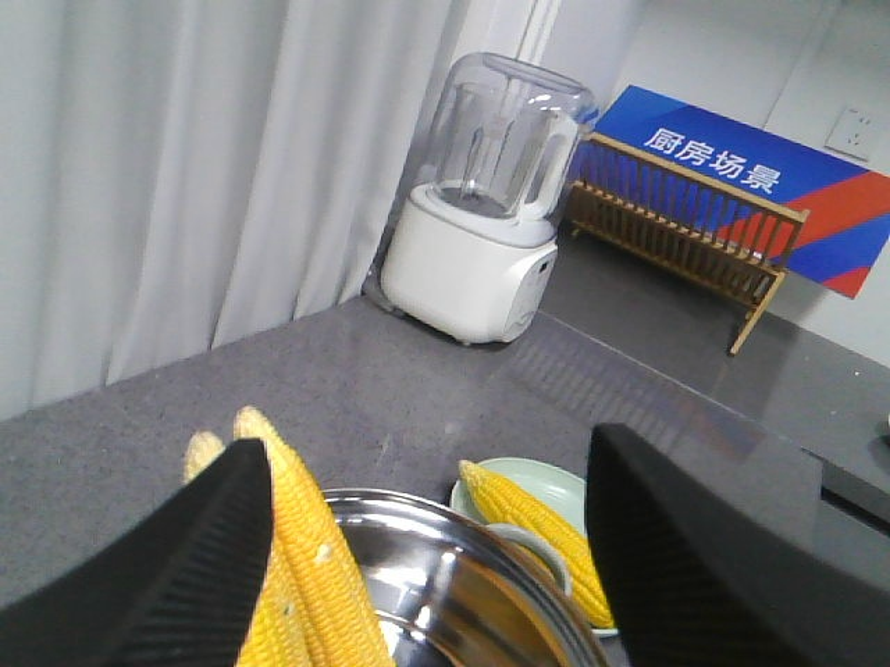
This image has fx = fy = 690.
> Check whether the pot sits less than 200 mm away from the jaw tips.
no
